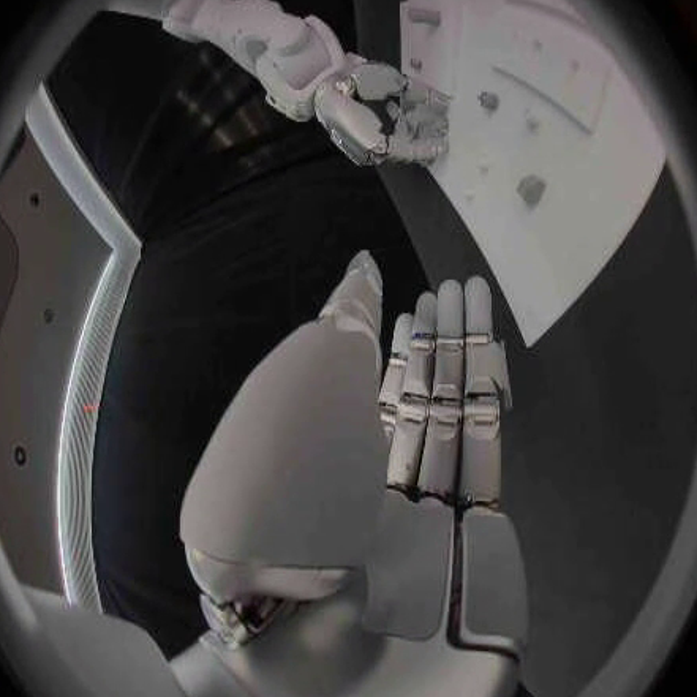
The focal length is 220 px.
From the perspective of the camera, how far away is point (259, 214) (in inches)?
40.29

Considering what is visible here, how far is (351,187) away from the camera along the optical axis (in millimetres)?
1043

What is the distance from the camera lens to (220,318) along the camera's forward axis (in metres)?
0.812

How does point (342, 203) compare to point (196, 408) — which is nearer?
point (196, 408)

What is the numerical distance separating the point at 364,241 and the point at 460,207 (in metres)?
0.679

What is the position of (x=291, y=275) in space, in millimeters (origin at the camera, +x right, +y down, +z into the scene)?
(-231, -240, 853)

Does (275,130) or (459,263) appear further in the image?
(275,130)

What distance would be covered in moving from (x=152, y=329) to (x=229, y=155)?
3.130ft

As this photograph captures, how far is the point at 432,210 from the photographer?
356 millimetres

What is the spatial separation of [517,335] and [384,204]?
951mm

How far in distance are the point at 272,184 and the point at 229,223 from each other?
32.1cm

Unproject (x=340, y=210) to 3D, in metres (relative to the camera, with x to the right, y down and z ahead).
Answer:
(-0.035, -0.533, 0.974)

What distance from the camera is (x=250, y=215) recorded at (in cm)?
103.0

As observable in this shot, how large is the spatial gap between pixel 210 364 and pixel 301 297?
414 mm

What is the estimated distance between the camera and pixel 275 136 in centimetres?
103.6

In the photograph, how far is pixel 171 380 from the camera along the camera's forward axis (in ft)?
2.382

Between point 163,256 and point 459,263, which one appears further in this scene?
point 163,256

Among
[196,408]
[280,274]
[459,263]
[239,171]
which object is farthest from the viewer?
[239,171]

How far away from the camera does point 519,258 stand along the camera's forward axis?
175 millimetres

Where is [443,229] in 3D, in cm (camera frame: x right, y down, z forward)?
(16.5, -16.6, 33.9)

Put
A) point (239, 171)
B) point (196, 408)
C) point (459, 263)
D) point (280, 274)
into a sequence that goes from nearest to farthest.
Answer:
point (459, 263)
point (196, 408)
point (280, 274)
point (239, 171)

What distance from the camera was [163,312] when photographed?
2.811ft

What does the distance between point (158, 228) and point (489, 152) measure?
191.9 centimetres
